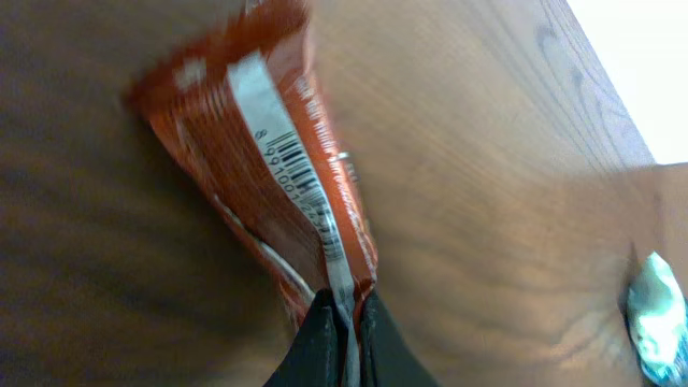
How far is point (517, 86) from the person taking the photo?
0.834 ft

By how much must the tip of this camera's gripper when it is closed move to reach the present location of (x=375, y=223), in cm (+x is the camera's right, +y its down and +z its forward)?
(1.5, -2.2, 4.9)

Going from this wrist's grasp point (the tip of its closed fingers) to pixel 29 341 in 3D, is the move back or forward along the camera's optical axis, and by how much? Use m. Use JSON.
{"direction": "back", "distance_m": 0.021}

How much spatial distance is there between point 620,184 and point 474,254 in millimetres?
385

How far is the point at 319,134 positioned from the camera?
0.286 ft

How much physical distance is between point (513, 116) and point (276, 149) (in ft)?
0.699

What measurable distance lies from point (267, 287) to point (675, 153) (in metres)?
0.767

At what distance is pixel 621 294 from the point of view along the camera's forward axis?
398mm

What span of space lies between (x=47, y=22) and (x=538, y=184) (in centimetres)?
28.6

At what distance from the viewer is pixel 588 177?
0.354 metres

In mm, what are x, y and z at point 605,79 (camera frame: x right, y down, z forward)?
(334, -143, 435)

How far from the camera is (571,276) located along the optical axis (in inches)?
11.55

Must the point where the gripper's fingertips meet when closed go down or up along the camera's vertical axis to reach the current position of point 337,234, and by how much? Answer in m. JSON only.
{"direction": "up", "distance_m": 0.024}

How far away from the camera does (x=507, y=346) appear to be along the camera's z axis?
208mm

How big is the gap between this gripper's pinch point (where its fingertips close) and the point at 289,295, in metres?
0.018

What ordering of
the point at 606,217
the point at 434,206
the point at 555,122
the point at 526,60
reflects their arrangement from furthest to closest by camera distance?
the point at 606,217, the point at 555,122, the point at 526,60, the point at 434,206

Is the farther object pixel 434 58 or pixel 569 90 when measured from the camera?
pixel 569 90

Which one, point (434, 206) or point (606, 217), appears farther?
point (606, 217)

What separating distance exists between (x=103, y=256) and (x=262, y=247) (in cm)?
3.8

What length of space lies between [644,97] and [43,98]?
2.060 ft

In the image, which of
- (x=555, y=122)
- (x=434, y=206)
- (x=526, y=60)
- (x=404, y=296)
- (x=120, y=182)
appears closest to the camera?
(x=120, y=182)

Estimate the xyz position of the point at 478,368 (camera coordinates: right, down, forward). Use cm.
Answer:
(7.4, 9.4, 18.6)

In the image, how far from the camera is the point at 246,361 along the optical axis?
104 mm

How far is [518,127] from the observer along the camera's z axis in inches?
9.83

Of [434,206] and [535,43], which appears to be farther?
[535,43]

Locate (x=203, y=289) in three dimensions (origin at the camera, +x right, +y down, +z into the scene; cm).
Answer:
(-3.8, 2.7, 9.7)

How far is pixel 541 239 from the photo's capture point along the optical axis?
0.845ft
